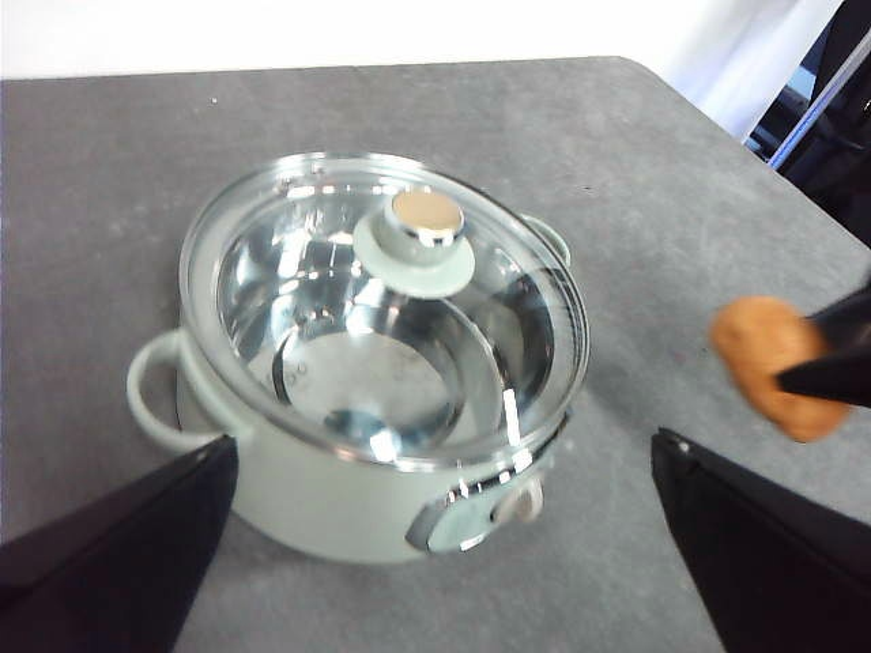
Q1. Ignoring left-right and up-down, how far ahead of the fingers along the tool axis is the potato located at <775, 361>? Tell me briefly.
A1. Approximately 0.157 m.

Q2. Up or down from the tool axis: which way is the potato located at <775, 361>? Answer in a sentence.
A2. You'd move down.

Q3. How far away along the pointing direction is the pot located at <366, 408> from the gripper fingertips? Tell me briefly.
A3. Around 0.284 m forward.

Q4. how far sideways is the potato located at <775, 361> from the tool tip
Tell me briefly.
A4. 0.157 m right, approximately.

